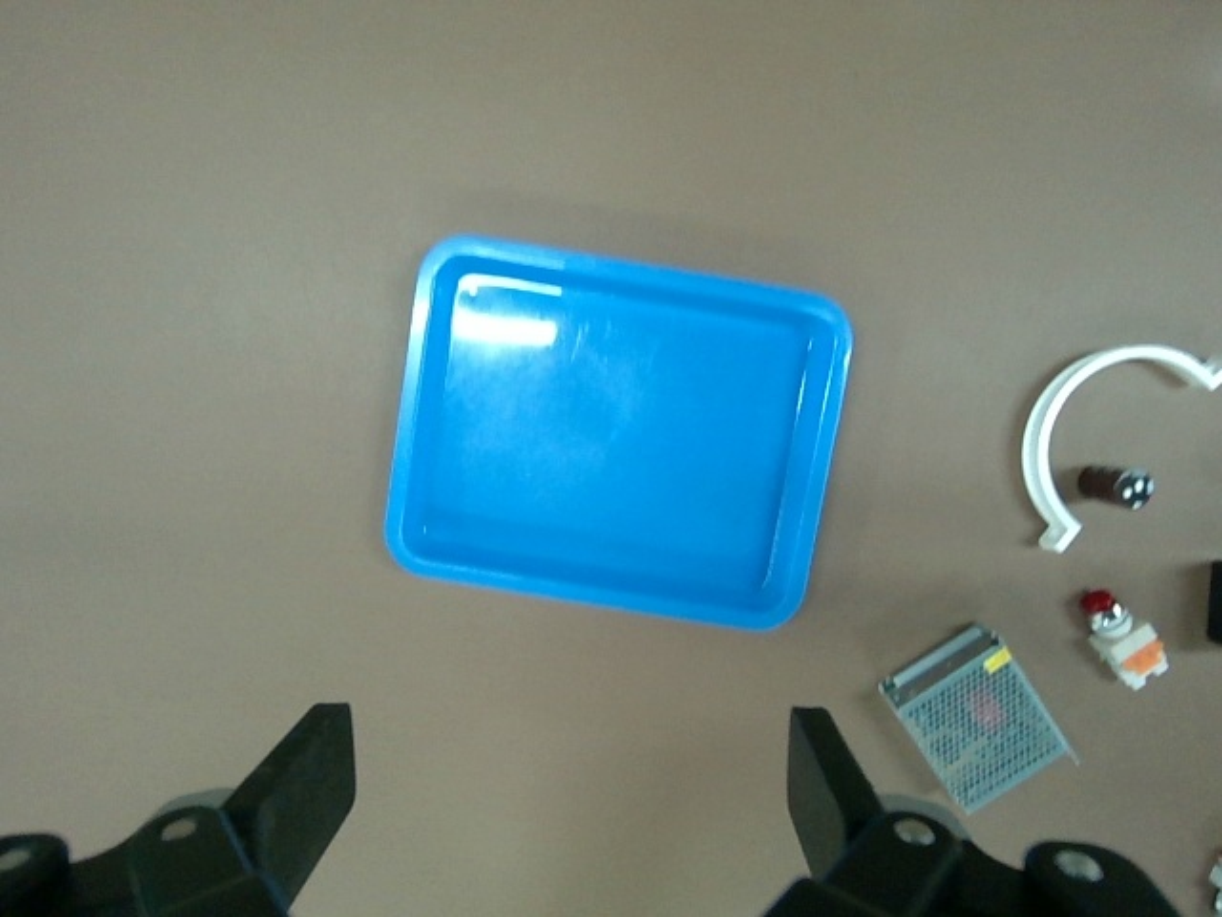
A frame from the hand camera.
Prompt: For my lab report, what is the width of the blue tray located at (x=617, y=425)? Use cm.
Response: approximately 33.4 cm

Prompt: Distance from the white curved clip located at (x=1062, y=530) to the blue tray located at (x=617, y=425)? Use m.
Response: approximately 0.366 m

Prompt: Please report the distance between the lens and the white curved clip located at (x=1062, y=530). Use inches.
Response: approximately 23.1 in

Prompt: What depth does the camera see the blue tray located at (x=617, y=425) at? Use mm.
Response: approximately 599 mm

